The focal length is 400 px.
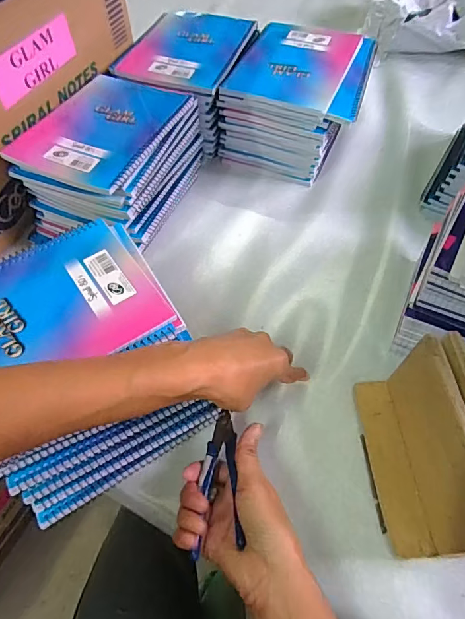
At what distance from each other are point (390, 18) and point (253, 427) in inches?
33.05

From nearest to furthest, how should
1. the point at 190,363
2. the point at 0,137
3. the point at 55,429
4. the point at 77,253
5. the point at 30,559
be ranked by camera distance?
1. the point at 55,429
2. the point at 190,363
3. the point at 77,253
4. the point at 0,137
5. the point at 30,559

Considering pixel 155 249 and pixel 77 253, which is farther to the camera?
pixel 155 249

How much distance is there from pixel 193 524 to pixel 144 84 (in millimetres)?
540

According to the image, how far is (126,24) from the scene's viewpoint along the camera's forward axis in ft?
1.97

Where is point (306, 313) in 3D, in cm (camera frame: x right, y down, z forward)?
(9.0, 0.4, 48.4)

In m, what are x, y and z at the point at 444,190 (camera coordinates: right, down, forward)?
(0.286, -0.161, 0.542)

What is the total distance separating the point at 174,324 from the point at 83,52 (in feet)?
1.45

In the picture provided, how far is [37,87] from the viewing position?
1.631 feet

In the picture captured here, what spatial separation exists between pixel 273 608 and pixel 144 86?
595 millimetres

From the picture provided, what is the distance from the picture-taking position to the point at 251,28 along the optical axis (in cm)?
63.0

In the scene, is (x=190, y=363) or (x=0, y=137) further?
(x=0, y=137)

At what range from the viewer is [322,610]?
0.28 meters

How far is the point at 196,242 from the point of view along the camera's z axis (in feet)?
1.83

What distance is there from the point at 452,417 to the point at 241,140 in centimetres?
47.4

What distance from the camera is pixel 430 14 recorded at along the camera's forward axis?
72.3cm

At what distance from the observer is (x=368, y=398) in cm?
41.5

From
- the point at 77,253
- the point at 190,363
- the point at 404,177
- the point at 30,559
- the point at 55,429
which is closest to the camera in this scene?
the point at 55,429

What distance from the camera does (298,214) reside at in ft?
1.90

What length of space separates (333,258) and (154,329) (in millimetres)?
280

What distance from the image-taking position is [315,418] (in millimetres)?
410

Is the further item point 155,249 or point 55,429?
point 155,249

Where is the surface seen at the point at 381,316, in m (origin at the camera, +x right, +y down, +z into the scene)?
(0.178, 0.008, 0.479)
